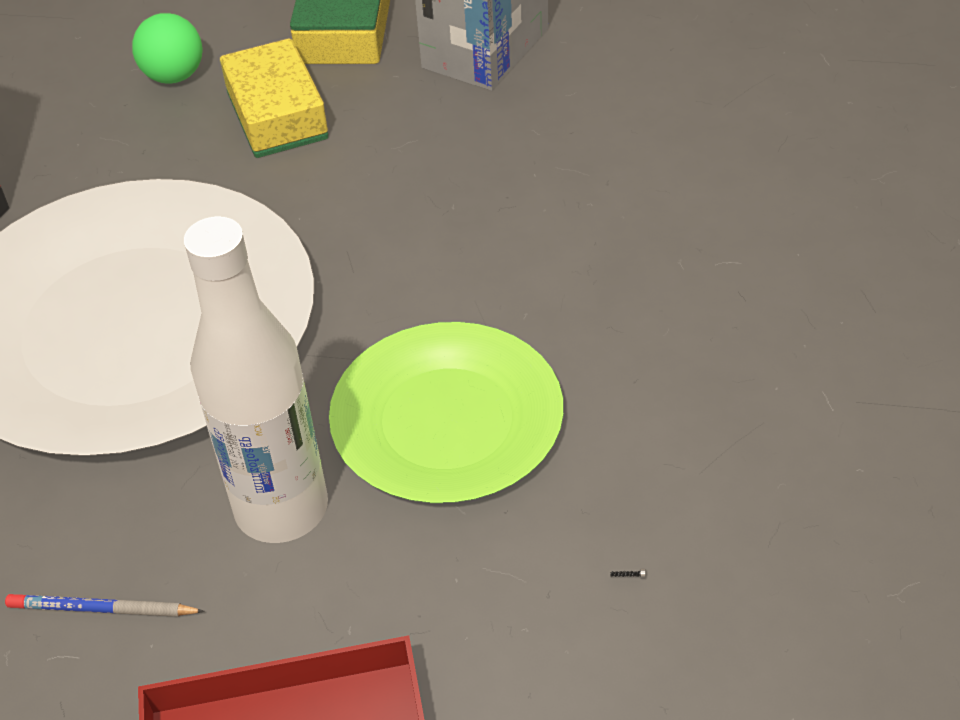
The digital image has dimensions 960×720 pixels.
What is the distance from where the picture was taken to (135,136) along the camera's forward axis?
116.0cm

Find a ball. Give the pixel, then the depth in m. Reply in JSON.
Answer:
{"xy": [167, 48], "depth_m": 1.162}

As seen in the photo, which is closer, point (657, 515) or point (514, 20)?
point (657, 515)

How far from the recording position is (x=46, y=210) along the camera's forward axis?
1.072 meters

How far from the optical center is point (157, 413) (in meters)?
0.950

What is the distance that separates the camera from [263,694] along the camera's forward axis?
815 mm

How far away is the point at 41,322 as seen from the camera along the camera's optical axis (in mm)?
1019

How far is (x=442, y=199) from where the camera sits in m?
1.092

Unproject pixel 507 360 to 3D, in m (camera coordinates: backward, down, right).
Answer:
(-0.965, 0.000, 0.018)

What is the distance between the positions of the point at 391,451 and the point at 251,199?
0.255 meters

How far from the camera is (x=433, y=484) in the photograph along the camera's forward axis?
89.8cm

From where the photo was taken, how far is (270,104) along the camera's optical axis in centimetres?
112.0

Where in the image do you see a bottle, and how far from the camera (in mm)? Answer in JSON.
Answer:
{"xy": [252, 393], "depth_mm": 785}

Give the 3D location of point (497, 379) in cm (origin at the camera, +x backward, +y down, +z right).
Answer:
(-96.2, 1.3, 1.2)

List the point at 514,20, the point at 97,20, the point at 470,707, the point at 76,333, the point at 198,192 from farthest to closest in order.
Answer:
1. the point at 97,20
2. the point at 514,20
3. the point at 198,192
4. the point at 76,333
5. the point at 470,707

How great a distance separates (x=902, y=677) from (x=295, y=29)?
705 mm

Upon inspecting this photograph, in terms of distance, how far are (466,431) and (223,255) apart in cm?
26.0

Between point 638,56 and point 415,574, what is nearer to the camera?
point 415,574

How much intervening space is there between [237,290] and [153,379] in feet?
0.830
